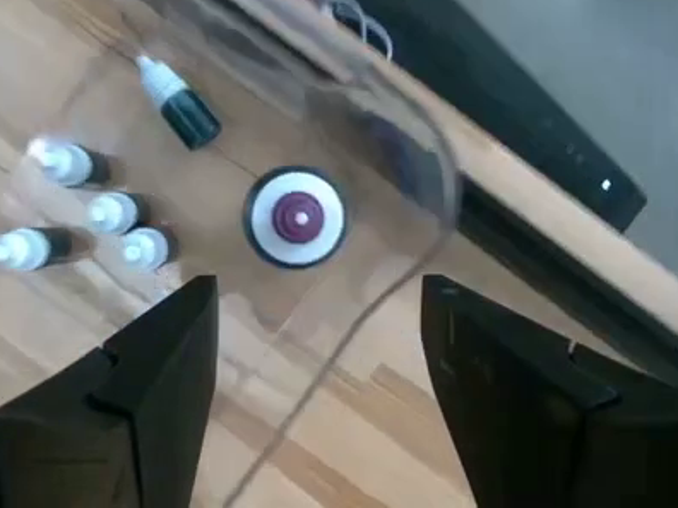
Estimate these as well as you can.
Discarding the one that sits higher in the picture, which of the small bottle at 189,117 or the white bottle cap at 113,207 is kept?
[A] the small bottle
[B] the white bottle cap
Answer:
B
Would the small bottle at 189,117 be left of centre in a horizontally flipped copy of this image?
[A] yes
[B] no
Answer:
B
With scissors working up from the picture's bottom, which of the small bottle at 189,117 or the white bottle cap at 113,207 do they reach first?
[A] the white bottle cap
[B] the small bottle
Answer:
A
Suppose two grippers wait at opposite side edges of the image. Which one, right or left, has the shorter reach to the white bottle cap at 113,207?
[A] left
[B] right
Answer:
A
